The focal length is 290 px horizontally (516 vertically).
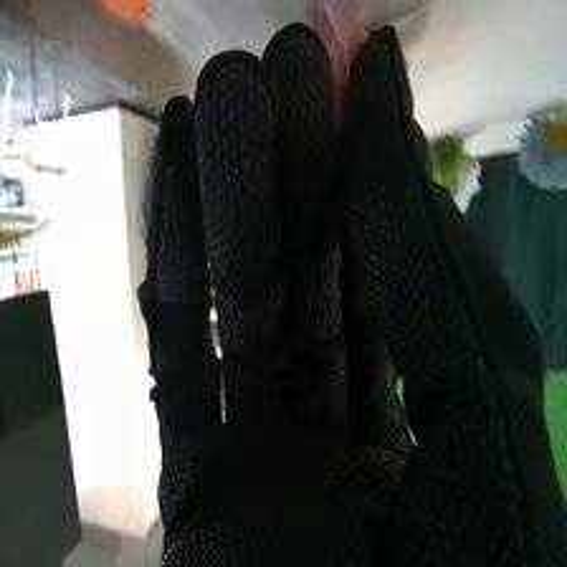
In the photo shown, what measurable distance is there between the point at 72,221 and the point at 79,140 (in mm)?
432

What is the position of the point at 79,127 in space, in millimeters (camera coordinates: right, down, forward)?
(-1901, -797, 2607)

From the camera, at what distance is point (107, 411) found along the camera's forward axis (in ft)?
8.93

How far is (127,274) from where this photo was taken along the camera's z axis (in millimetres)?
2627

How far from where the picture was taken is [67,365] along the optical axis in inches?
108.64

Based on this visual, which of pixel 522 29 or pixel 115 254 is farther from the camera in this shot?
pixel 115 254

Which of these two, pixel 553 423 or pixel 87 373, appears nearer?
pixel 553 423

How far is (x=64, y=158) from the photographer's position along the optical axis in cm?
264.1

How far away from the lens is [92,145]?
259.9cm

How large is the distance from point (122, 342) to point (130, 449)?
579mm

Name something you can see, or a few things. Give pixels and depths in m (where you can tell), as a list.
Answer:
- pink flower (337, 49)
- pale blue bloom (550, 145): 0.184 m

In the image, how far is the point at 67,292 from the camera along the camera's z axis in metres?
2.72

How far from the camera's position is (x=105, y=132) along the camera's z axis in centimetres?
257.7

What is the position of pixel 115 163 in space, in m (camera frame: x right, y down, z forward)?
(-1.556, -0.607, 2.582)

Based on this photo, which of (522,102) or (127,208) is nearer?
(522,102)

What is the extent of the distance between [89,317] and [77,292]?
0.18m

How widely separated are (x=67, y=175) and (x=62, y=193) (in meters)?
0.11

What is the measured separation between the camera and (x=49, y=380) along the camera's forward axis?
24.32 inches
